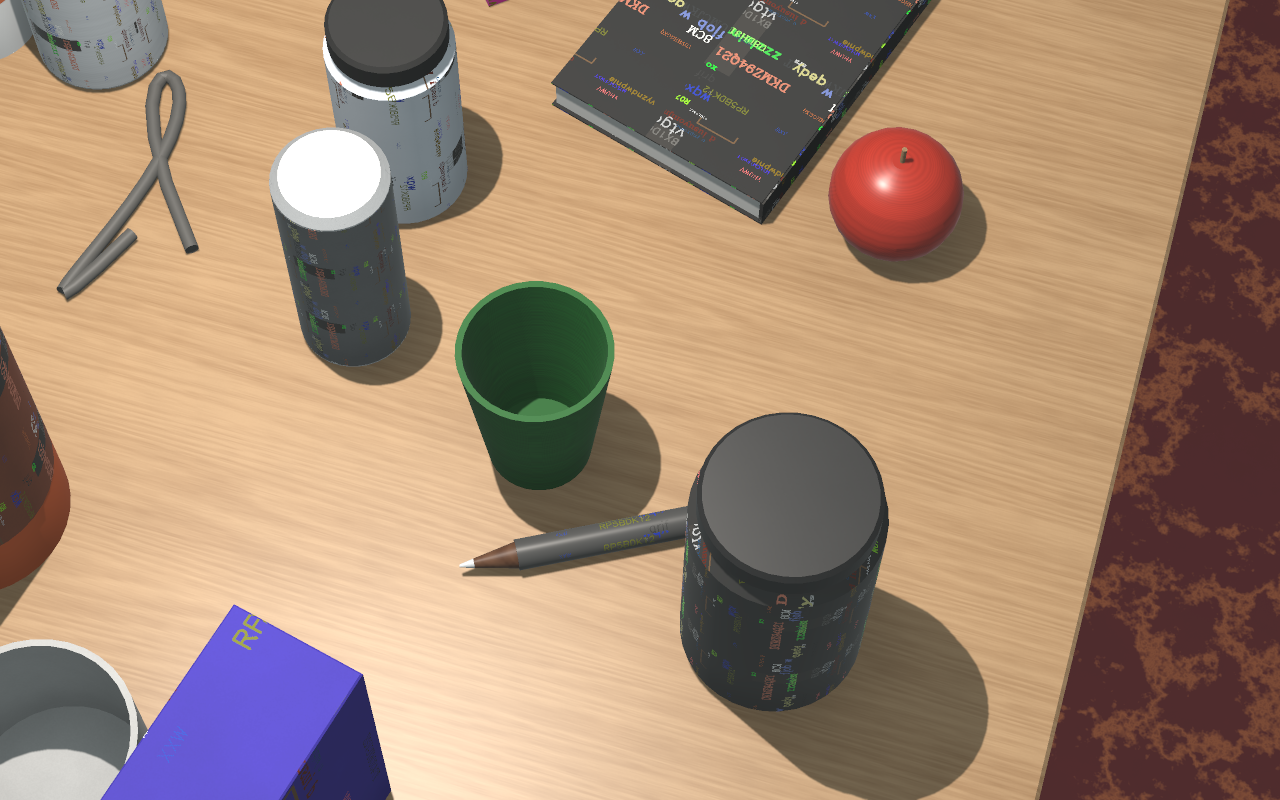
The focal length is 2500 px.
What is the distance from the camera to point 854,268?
1224 millimetres

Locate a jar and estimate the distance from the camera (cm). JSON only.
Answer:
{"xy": [401, 95], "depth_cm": 112.9}

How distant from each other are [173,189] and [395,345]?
0.470 ft

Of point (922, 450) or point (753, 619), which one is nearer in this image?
point (753, 619)

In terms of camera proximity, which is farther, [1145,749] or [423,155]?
[1145,749]

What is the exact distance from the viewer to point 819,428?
3.347 feet

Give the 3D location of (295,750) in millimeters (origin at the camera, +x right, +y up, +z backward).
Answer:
(-132, -134, -957)

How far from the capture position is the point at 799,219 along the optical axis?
4.055ft

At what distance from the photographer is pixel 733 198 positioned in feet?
4.050

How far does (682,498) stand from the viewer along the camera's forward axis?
1.166 metres

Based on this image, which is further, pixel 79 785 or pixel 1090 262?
pixel 1090 262

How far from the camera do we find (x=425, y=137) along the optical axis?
45.83 inches

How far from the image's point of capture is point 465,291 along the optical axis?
47.84 inches

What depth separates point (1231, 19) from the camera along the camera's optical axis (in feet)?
7.044

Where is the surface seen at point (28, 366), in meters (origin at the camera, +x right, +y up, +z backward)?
(-0.292, 0.016, -1.194)

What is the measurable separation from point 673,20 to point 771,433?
323mm

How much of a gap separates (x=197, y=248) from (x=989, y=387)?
15.37 inches

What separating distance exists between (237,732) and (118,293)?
12.80 inches
